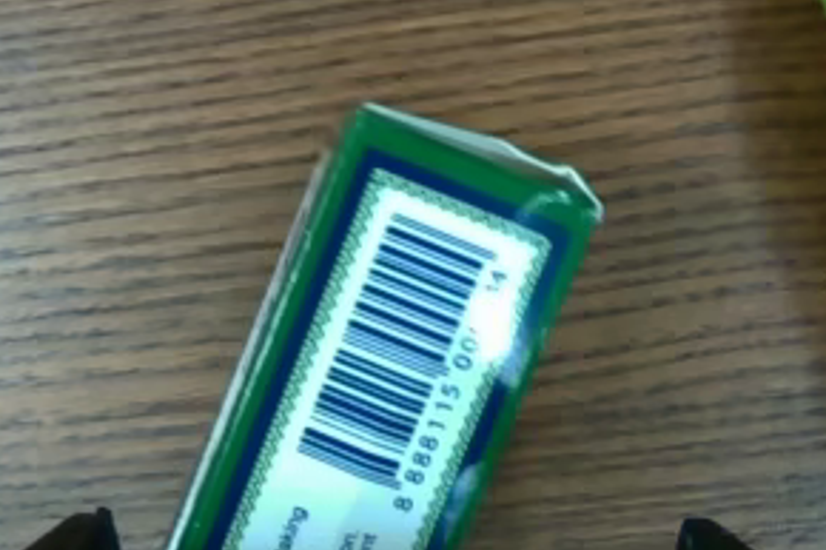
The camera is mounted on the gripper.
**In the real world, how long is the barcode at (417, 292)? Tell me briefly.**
It's 2.6 centimeters long.

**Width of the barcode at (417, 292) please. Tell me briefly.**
About 1.1 centimeters across.

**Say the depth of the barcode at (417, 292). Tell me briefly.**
9.2 centimeters or so.

